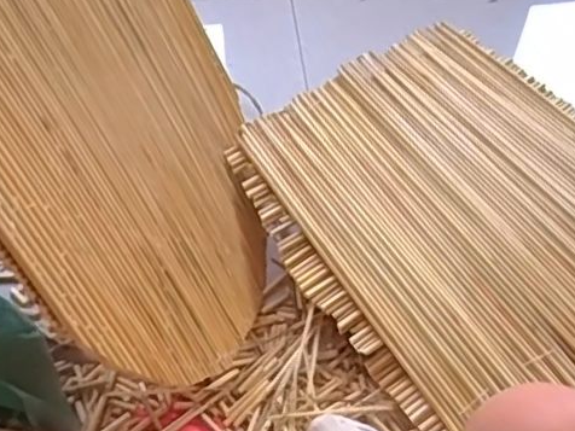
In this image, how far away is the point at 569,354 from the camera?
0.846 metres

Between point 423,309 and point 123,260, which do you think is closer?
point 123,260

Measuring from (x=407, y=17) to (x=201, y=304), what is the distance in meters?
0.769

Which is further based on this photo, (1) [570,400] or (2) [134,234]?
(2) [134,234]

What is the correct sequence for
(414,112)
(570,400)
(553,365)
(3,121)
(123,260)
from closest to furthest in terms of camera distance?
(570,400), (3,121), (123,260), (553,365), (414,112)

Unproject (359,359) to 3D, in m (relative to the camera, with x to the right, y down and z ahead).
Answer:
(0.092, 0.184, 0.880)

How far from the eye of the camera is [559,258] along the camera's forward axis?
0.906m

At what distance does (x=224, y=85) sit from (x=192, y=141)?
0.560 feet

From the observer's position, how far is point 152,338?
667 millimetres

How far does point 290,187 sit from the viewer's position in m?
0.931

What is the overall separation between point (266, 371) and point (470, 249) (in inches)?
12.29

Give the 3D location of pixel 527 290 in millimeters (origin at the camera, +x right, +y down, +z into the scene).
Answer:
(309, 96, 883)

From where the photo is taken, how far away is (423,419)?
0.829 metres

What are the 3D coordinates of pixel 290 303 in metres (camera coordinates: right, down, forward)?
(0.004, 0.120, 0.938)

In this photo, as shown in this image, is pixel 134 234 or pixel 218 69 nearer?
pixel 134 234

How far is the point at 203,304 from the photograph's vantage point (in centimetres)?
77.9

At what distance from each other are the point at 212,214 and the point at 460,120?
416 millimetres

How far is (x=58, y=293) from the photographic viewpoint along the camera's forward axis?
562mm

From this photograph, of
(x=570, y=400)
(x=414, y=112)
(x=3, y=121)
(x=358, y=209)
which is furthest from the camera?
(x=414, y=112)

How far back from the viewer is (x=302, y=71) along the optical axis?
1211 mm

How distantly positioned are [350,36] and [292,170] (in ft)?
1.433

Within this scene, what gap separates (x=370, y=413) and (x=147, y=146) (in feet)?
1.369

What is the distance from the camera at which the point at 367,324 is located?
2.851 ft
